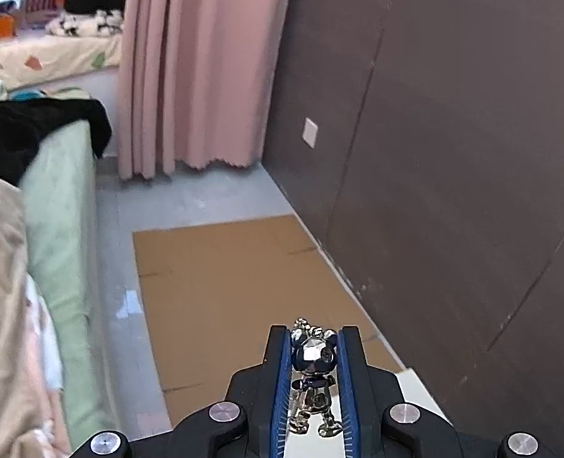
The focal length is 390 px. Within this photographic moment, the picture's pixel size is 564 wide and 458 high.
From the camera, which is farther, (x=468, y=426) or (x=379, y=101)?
(x=379, y=101)

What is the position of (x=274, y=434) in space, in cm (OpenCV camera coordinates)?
(-0.2, 4.2, 7.2)

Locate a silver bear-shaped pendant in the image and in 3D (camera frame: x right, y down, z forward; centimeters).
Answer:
[313,383], at (0.9, 4.8, 11.5)

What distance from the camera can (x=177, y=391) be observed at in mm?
924

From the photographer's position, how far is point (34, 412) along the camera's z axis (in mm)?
375

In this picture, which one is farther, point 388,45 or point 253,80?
point 253,80

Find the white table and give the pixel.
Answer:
[419, 399]

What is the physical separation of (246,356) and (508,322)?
2.273 feet

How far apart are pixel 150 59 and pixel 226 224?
0.717 metres

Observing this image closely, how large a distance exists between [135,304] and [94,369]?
0.652m

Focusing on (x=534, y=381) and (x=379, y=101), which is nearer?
(x=534, y=381)

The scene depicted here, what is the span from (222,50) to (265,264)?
0.882 meters

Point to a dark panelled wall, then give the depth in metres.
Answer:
(561, 176), 0.592 metres

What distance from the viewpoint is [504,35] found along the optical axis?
65.4 centimetres

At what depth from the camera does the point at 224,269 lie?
1322 millimetres

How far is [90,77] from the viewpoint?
137.7cm

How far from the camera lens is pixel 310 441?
1.462ft

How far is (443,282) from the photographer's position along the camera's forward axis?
91.9 cm

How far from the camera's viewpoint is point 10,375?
39.9 centimetres

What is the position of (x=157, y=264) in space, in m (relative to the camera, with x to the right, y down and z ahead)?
(-0.429, 0.118, 1.287)
